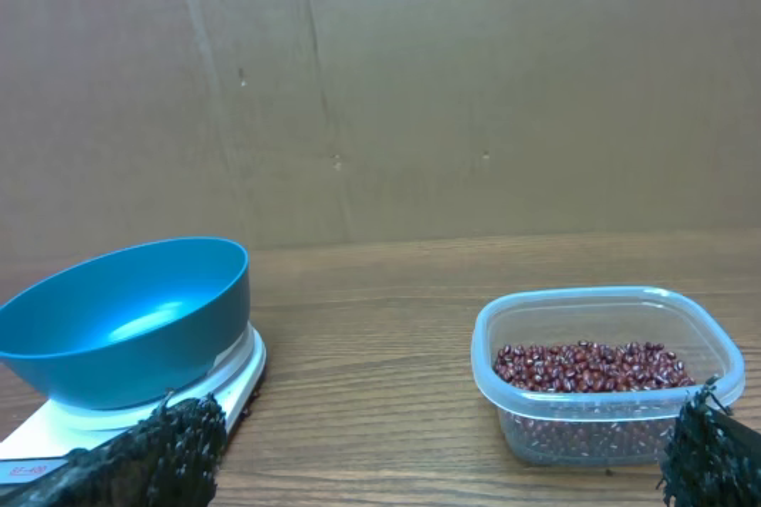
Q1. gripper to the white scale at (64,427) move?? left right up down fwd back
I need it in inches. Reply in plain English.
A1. Getting the fingertips onto the white scale requires moving 10.8 in left, 6.9 in down and 6.6 in forward.

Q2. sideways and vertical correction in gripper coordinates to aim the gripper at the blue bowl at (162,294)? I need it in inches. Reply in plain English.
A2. To line the gripper up with the blue bowl at (162,294) in its own frame, it should move 10.3 in left and 5.3 in down.

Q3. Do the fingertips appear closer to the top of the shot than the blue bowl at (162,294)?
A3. No.

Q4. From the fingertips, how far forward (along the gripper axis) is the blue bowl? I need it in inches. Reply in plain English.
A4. In the gripper's forward direction, the gap from the tips to the blue bowl measures 11.3 in.

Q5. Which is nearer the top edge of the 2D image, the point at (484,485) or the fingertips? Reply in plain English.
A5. The fingertips are nearer the top of the 2D image than the point at (484,485).

